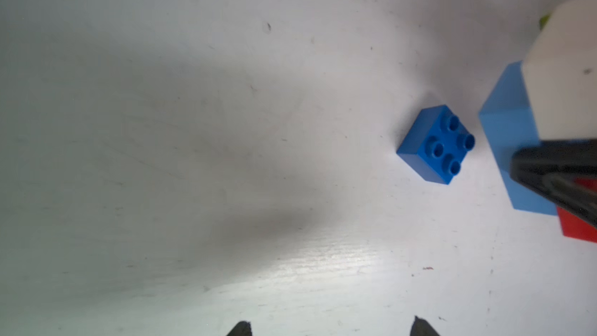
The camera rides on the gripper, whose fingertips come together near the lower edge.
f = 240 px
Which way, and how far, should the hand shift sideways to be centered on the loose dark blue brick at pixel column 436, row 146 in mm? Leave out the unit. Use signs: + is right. +57
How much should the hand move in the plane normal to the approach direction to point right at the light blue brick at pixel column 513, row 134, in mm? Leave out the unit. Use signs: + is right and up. +77, +65
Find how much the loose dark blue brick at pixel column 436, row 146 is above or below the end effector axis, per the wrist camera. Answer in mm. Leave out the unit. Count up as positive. +52
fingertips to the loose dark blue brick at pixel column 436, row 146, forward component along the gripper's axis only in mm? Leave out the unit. 68
